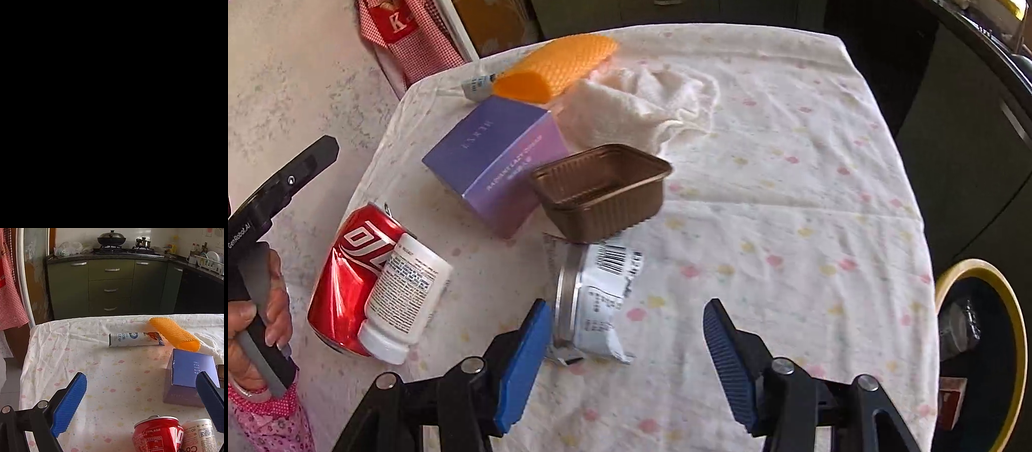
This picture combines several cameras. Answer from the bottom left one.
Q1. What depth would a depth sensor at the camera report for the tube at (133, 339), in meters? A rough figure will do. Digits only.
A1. 0.29

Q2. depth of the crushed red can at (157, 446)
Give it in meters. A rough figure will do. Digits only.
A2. 0.10

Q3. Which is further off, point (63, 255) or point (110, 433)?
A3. point (63, 255)

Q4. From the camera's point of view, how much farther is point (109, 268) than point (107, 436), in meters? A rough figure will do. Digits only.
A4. 1.12

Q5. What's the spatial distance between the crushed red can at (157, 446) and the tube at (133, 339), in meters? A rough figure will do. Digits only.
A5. 0.21

